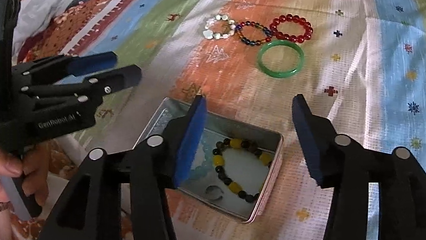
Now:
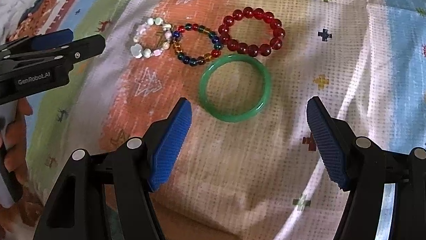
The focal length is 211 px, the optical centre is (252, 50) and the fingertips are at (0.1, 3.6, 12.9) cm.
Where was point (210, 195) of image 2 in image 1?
[263, 121]
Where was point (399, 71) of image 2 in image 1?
[386, 57]
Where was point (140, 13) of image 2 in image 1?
[208, 12]
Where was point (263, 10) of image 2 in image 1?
[299, 16]
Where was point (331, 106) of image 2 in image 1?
[342, 72]
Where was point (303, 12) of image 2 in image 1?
[324, 20]
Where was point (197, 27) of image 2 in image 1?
[254, 24]
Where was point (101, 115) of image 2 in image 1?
[175, 73]
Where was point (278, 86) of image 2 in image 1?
[308, 59]
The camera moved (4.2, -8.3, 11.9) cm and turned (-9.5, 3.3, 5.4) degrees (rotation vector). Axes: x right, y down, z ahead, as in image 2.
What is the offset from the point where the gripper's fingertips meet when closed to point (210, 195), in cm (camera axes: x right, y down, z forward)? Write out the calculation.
Match in image 1: (263, 121)
Lens distortion: too large to triangulate
Depth ≈ 15.4 cm
Right of the camera ≈ -3.8 cm
Down from the camera ≈ 13.0 cm
Offset = (right, down, depth) − fingertips = (-3.8, 13.0, 15.4) − (0.1, 3.6, 12.9) = (-3.9, 9.4, 2.5) cm
Between the fingers? no
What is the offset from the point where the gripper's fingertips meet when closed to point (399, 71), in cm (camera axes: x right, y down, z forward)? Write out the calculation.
Match in image 1: (386, 57)
Lens distortion: too large to triangulate
Depth ≈ 19.0 cm
Right of the camera ≈ 16.1 cm
Down from the camera ≈ 2.3 cm
Offset = (right, down, depth) − fingertips = (16.1, 2.3, 19.0) − (0.1, 3.6, 12.9) = (16.0, -1.3, 6.1) cm
Between the fingers? no
